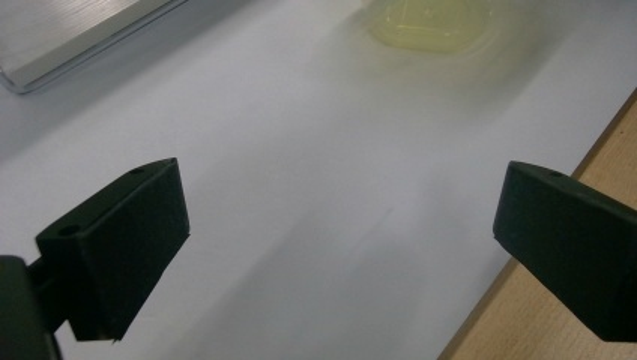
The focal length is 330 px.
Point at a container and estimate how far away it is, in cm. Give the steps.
Location: (427, 26)
Edges: (370, 27), (484, 27)
Span in pixels = 484 - 370 = 114 px
Real span ~ 6.5 cm
Depth = focal length * real span / span in pixels = 330 * 6.5 / 114 = 18.8 cm
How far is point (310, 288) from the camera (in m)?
0.122
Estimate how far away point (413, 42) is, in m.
0.185
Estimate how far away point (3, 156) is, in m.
0.170
